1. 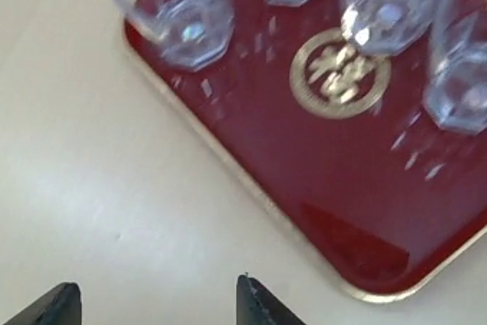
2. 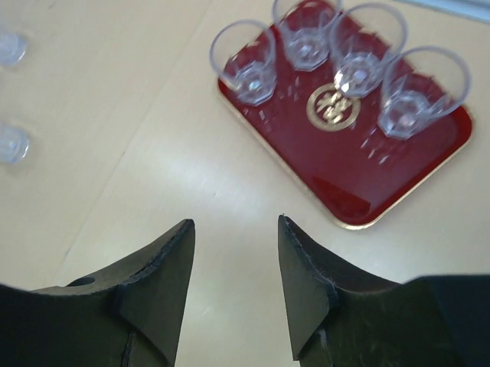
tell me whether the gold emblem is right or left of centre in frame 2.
right

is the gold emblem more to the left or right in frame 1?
right

